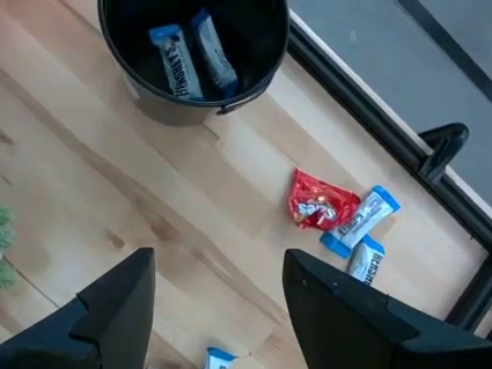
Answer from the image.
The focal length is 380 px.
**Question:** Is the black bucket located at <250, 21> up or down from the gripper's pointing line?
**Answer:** Up.

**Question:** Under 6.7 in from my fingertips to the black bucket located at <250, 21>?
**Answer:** No.

